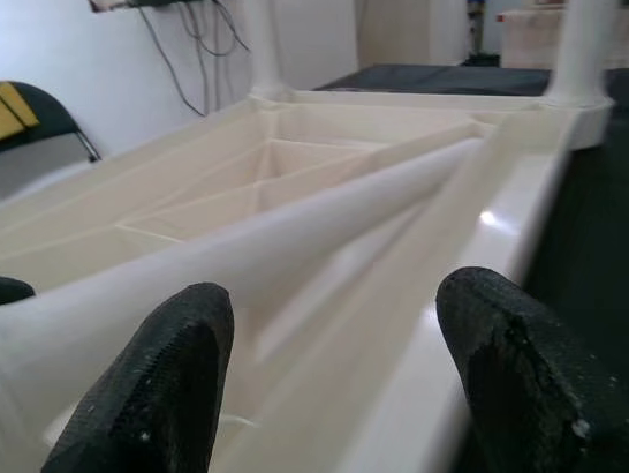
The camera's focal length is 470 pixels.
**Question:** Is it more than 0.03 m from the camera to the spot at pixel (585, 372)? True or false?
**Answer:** True

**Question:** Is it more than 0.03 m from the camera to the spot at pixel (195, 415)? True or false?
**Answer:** True

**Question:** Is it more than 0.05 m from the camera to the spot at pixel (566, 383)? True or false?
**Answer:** True

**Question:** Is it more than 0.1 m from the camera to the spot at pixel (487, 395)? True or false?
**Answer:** False

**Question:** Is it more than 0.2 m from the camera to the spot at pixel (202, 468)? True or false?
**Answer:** False

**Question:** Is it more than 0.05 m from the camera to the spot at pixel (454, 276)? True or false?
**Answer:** True

